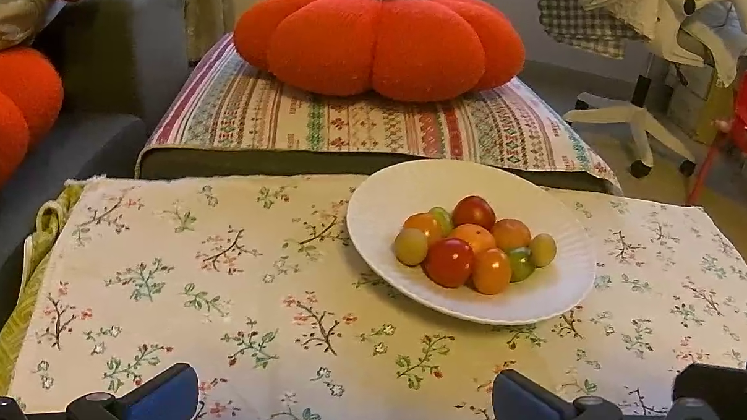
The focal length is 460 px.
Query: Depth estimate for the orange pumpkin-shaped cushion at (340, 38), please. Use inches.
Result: Approximately 17.0 inches.
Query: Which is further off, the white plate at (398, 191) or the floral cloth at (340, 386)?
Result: The white plate.
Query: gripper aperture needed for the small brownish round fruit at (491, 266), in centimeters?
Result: Approximately 3.0 centimeters.
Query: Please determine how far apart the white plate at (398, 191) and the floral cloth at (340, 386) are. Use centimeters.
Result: Approximately 19.6 centimeters.
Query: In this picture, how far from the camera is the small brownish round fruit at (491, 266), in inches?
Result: Approximately 13.1 inches.
